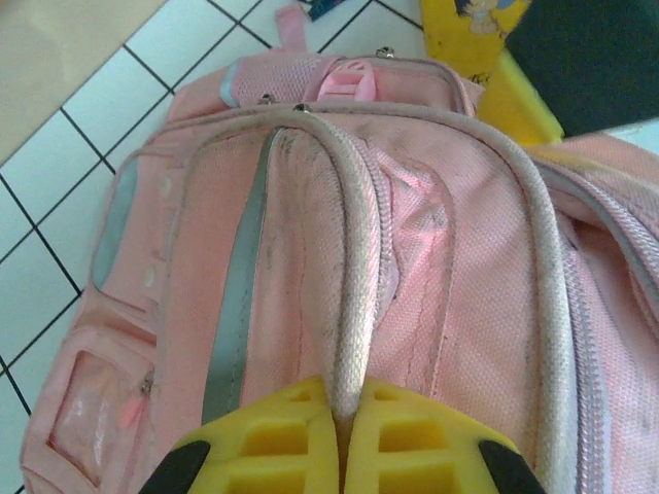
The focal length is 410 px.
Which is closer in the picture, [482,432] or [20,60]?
[482,432]

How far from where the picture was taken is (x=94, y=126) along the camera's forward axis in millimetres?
433

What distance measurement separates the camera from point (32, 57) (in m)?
0.402

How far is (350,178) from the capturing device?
0.096 metres

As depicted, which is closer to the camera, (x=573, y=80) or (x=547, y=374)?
(x=547, y=374)

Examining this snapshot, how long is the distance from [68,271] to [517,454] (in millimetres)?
436

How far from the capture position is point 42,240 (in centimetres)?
41.1

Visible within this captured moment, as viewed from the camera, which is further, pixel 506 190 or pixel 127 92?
pixel 127 92

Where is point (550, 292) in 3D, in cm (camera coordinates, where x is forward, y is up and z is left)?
(10.0, -1.1, -5.5)

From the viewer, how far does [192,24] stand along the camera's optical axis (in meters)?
0.435

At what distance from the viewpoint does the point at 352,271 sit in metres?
0.086

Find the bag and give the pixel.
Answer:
[432,237]

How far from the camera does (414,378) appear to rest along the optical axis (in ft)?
0.337

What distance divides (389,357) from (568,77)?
0.316 ft

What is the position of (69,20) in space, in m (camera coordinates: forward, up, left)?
(0.402, 0.229, 0.257)

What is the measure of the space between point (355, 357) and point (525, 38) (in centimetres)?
10.8

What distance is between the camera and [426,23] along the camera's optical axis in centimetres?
35.7

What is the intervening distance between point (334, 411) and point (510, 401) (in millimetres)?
49
